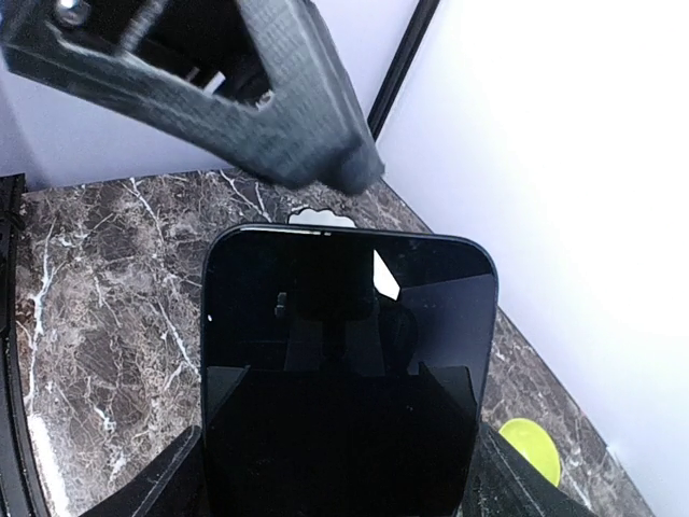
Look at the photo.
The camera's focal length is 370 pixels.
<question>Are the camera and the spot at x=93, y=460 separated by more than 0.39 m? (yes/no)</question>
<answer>No</answer>
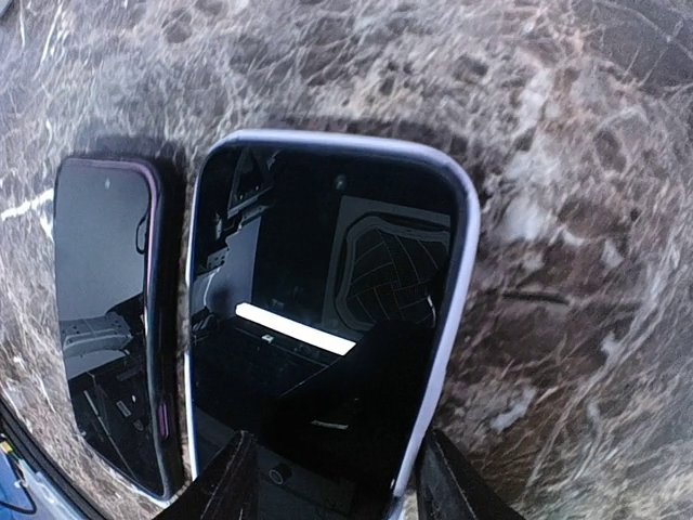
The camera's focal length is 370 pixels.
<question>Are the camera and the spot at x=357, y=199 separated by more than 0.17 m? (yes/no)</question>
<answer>No</answer>
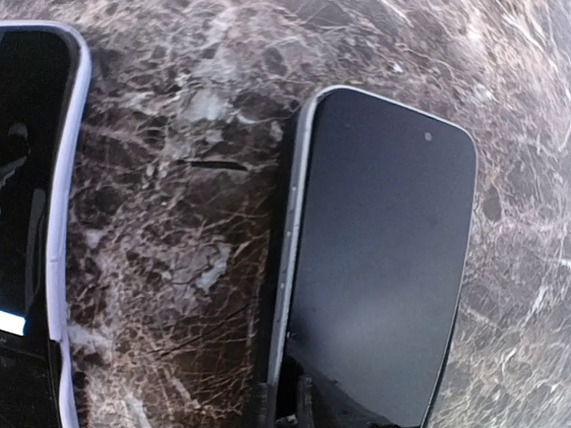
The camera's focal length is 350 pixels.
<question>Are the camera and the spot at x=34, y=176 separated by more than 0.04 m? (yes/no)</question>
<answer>Yes</answer>
